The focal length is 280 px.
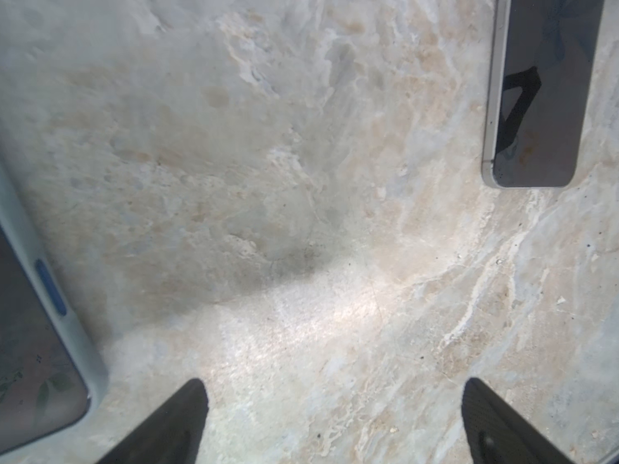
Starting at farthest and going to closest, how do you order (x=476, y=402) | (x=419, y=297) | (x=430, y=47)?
(x=419, y=297) → (x=430, y=47) → (x=476, y=402)

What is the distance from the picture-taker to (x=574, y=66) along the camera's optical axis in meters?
0.150

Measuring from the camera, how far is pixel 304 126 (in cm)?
12.9

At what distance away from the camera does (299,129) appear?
129 mm

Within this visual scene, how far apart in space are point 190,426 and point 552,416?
0.930 ft

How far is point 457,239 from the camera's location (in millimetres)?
160

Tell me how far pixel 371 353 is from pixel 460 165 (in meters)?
0.114

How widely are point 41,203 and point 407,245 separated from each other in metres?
0.160

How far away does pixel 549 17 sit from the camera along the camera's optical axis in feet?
0.463

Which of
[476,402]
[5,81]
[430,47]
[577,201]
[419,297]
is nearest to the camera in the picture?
[476,402]

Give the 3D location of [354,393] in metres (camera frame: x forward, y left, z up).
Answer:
(0.159, -0.027, -0.088)

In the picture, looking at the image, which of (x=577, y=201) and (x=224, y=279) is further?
(x=577, y=201)

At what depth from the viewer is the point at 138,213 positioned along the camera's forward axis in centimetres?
11.9

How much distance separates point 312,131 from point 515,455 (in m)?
0.126

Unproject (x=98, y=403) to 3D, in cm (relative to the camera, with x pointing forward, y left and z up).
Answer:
(11.8, 8.4, -6.5)

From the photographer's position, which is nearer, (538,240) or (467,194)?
(467,194)

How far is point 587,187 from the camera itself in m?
0.181

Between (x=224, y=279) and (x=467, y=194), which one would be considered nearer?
(x=224, y=279)

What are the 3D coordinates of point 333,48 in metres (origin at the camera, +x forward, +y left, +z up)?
(0.127, -0.011, 0.078)

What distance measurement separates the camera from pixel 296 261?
138mm

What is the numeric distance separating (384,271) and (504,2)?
14.8 cm

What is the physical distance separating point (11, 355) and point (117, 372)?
34 millimetres

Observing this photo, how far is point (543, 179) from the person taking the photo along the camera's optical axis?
159mm
